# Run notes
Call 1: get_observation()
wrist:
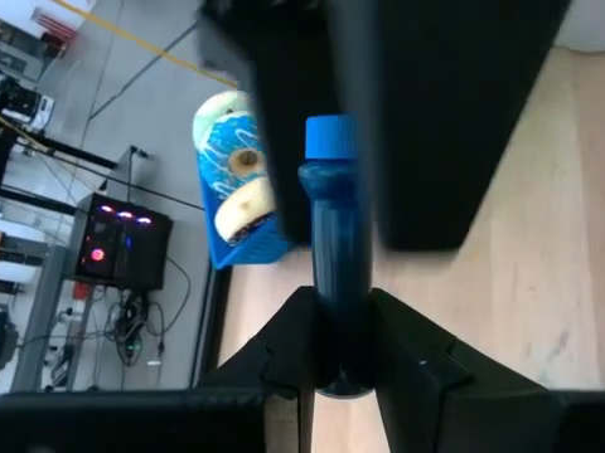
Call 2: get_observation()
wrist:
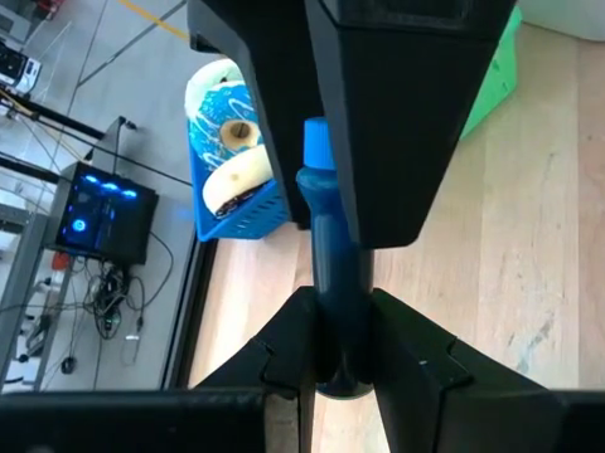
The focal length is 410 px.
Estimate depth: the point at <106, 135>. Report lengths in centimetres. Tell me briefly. Its depth is about 298 cm.
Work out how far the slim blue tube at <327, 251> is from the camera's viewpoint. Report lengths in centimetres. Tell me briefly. It's roughly 9 cm from the lens.
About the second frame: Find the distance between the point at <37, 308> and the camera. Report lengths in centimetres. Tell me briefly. Maybe 257 cm.
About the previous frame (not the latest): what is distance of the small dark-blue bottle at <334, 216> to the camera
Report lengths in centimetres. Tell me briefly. Approximately 9 cm.
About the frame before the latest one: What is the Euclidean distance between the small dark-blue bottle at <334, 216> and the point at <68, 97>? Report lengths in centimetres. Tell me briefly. They're about 632 cm apart.
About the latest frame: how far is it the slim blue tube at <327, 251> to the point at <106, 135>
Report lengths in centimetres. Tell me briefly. Around 330 cm, point to point.
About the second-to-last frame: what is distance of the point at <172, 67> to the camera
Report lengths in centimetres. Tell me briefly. 318 cm, roughly.
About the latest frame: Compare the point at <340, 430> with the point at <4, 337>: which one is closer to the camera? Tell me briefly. The point at <340, 430> is nearer the lens.
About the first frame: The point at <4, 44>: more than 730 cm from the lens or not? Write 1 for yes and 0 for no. 0
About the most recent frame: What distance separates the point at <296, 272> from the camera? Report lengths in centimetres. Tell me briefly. I'd estimate 32 cm.
